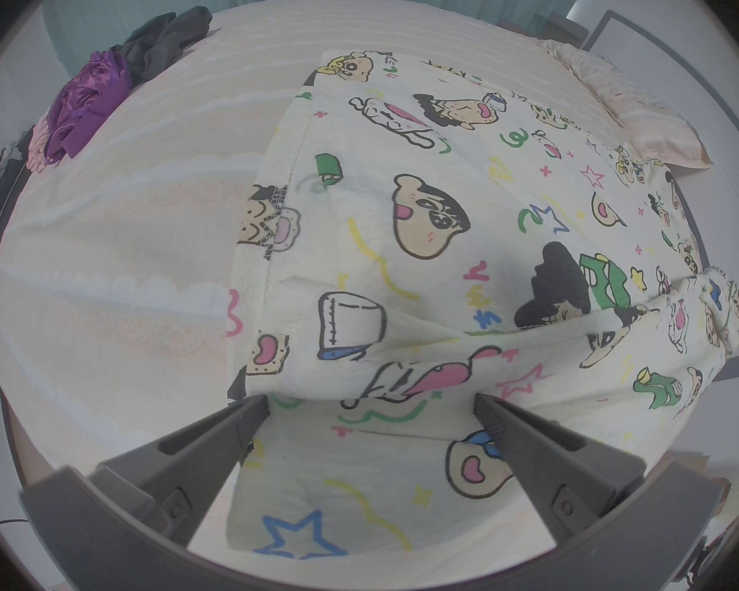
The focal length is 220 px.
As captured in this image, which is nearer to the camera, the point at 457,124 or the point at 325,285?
the point at 325,285

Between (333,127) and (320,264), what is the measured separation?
88 mm

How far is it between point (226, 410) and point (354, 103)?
0.592ft

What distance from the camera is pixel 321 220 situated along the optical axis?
0.090 m

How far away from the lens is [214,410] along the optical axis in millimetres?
71

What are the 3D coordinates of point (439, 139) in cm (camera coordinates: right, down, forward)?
(4.3, -9.6, 11.4)

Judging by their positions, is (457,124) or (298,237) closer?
(298,237)

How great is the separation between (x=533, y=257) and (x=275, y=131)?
0.162 m

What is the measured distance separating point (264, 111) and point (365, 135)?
0.261 ft

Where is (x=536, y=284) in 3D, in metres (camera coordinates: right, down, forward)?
(0.081, -0.005, 0.091)

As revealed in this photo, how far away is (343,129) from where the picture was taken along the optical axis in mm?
108

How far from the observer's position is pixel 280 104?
11.6 centimetres

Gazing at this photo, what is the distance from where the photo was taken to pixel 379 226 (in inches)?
3.58

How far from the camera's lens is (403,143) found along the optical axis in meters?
0.107

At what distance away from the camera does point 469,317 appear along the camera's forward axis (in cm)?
8.6

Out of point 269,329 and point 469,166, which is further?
point 469,166

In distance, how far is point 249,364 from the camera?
7.9 centimetres

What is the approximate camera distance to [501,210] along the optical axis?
0.106 m

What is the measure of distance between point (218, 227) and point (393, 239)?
83 millimetres

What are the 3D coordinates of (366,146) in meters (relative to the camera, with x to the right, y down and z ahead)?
(-0.002, -0.080, 0.105)

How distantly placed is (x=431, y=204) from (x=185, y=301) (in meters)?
0.121
